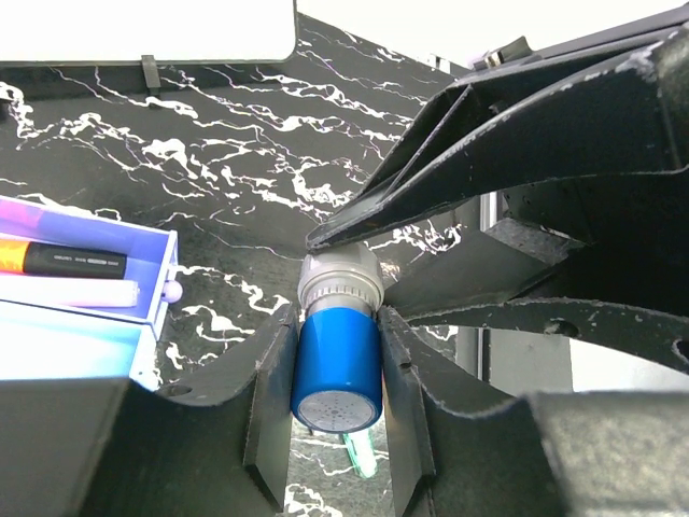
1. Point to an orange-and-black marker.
(65,260)
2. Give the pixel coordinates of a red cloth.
No red cloth in view.
